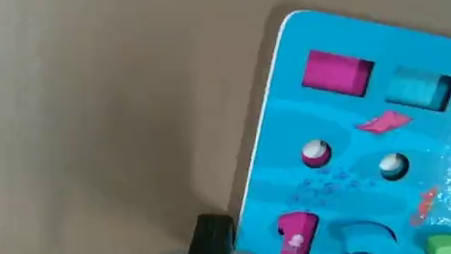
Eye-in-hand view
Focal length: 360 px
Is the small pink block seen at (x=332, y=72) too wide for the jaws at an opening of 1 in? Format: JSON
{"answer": false}

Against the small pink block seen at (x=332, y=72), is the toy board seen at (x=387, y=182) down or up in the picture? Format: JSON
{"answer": "down"}

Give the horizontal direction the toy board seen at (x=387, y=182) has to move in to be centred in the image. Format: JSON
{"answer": "left"}

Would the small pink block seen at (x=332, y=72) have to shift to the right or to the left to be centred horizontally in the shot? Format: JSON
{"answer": "left"}

